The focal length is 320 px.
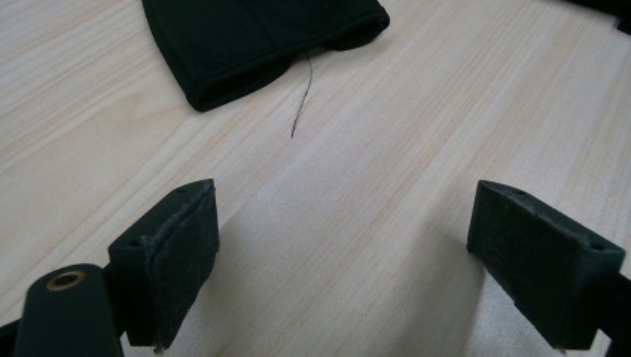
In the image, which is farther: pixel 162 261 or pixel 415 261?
pixel 415 261

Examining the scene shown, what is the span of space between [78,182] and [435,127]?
0.440 feet

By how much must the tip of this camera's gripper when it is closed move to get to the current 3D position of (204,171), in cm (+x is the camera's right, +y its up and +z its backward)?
(-5.0, 1.0, -0.4)

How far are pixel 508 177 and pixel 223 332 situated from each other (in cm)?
10.9

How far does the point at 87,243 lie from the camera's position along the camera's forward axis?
104 mm

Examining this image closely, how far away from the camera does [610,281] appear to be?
0.197 ft

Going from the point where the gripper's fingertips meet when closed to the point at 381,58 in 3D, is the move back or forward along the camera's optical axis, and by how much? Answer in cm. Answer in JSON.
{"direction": "forward", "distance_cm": 3.0}

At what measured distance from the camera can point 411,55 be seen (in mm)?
145

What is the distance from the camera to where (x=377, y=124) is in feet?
0.418

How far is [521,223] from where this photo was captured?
2.88 inches

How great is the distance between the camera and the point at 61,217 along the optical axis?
0.355 ft

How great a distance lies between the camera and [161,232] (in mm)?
65

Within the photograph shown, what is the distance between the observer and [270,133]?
0.125m

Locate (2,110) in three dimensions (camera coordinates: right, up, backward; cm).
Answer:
(-12.5, 2.7, -12.9)

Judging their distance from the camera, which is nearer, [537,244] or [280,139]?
[537,244]

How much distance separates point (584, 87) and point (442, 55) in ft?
0.197

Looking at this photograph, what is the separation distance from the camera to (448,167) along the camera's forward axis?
0.119m

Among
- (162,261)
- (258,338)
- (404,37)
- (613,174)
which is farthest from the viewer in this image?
(404,37)

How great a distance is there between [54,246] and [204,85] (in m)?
0.074

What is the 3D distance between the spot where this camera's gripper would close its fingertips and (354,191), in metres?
0.005

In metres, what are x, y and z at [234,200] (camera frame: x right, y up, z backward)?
(-0.028, -0.007, -0.112)

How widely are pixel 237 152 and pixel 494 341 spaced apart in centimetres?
10.3

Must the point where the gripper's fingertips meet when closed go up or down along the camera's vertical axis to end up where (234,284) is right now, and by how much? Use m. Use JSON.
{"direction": "down", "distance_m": 0.025}

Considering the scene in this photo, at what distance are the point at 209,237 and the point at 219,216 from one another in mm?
25

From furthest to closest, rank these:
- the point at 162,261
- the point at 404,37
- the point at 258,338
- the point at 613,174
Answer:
the point at 404,37, the point at 613,174, the point at 258,338, the point at 162,261

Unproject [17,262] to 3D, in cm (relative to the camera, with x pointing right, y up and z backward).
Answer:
(-9.4, -2.6, -10.1)

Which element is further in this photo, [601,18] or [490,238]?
[601,18]
